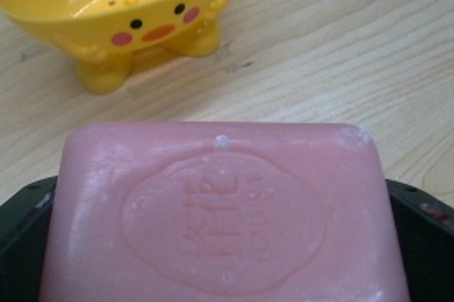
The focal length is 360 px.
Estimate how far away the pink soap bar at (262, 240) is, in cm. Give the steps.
Real size ~ 7.4 cm
Edge pixels: (49, 240), (395, 240)
Apparent size = 395 - 49 = 346 px
Depth = focal length * real size / apparent size = 360 * 7.4 / 346 = 7.7 cm
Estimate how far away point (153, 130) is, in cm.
8.4
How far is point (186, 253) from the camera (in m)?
0.073
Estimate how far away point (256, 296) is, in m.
0.070
